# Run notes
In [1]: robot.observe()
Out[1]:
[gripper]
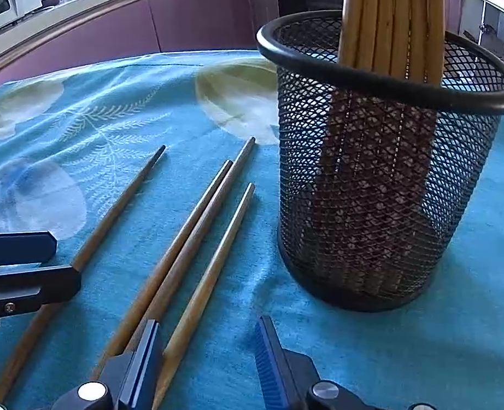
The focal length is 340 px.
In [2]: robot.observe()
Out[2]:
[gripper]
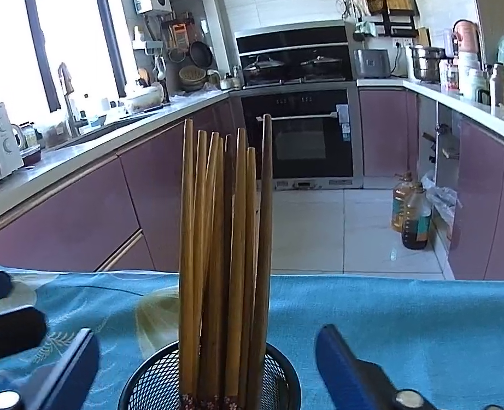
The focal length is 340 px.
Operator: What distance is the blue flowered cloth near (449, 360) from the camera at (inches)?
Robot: About 8.7 in.
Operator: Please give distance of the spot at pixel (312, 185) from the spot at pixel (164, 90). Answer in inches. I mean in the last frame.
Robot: About 51.6 in.
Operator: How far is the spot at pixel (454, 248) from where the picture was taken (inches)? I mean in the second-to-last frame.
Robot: About 5.9 in.
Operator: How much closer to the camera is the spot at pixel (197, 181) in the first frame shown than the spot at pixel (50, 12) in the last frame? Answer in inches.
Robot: 51.8 in.
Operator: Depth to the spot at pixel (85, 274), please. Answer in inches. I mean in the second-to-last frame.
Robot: About 5.9 in.
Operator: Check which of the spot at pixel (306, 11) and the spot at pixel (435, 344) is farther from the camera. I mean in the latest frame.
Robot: The spot at pixel (306, 11).
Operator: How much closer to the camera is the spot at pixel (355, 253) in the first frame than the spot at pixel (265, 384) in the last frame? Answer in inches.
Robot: 1.5 in.
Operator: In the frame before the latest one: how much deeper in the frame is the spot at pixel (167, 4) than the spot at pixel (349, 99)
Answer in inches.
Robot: About 39.2 in.
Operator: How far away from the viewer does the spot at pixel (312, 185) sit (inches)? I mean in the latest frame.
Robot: About 97.2 in.
